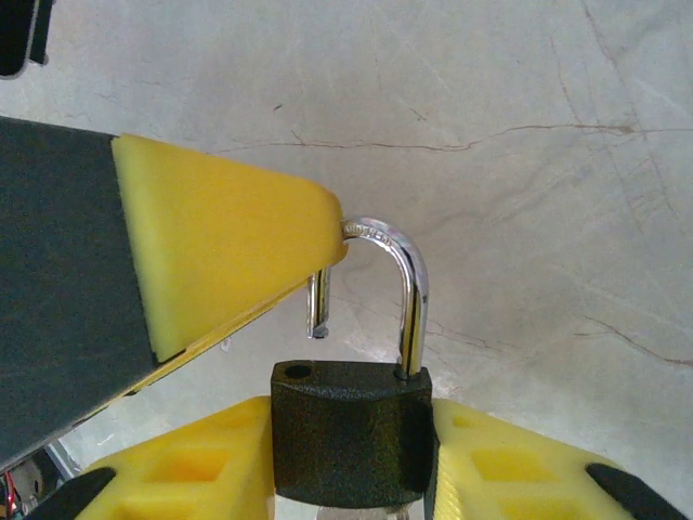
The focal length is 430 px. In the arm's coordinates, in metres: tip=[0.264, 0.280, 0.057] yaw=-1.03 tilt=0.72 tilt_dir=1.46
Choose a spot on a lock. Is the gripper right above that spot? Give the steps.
Lock: at (352, 421)
Where the gripper would land: (348, 422)
Error right in the picture ≈ 0.010 m
Error up in the picture ≈ 0.007 m
Picture right, in the arm's axes = (cos(yaw), sin(yaw)) = (cos(-1.03), sin(-1.03)) = (0.515, -0.857)
Picture up, in the arm's axes = (-sin(yaw), cos(yaw)) = (0.857, 0.515)
Move = error right × picture right + error up × picture up = 0.010 × (0.515, -0.857) + 0.007 × (0.857, 0.515) = (0.011, -0.005) m
New position = tip + move = (0.264, 0.280) + (0.011, -0.005) = (0.275, 0.275) m
Distance to move = √(0.011² + (-0.005)²) = 0.012 m
Lined up (within 0.02 m)? 0.012 < 0.02, so yes
